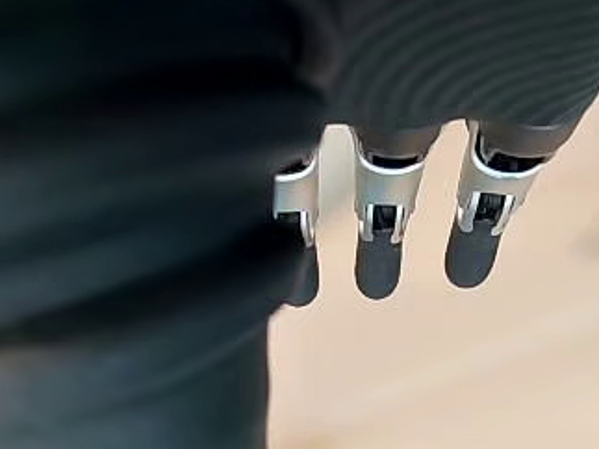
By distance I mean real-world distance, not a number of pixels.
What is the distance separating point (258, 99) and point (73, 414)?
0.04 meters

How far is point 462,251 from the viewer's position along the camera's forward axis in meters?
0.17

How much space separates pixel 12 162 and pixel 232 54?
0.02m

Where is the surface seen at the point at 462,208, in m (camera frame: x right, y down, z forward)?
(0.047, -0.004, 0.160)

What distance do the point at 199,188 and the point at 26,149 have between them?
0.01 meters

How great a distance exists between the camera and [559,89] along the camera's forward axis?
0.309 feet

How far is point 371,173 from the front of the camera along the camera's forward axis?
6.25 inches

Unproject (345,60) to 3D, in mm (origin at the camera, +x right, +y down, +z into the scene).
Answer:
(6, -20, 76)

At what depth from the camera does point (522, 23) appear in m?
0.08

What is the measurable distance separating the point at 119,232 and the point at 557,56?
2.67 inches

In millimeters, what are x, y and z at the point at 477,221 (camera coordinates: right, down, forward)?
(51, -1, 159)

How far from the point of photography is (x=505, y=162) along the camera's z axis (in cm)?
13.7

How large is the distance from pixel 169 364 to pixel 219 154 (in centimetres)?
2.2

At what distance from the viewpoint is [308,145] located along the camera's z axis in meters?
0.07

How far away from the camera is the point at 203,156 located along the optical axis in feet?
0.19

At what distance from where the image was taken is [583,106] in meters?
0.10

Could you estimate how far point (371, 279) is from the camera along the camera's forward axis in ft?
0.67
